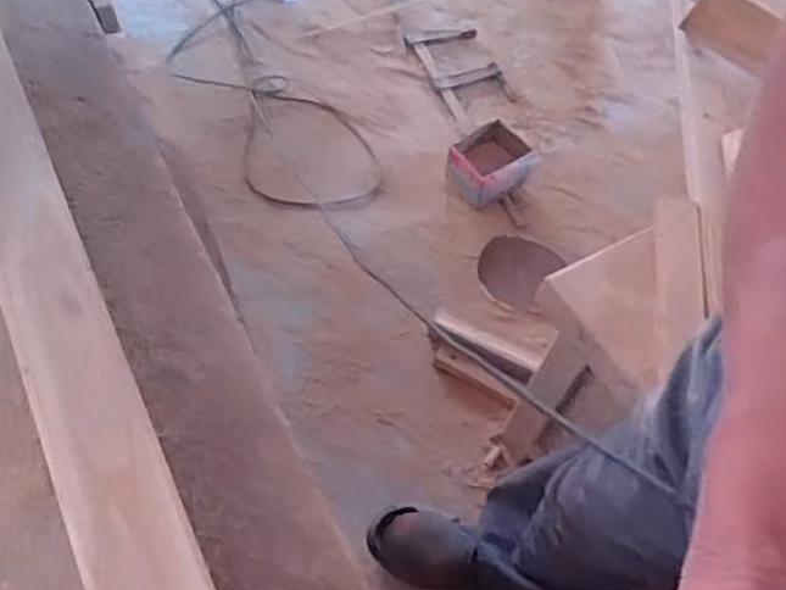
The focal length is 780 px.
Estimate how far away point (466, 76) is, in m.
1.812
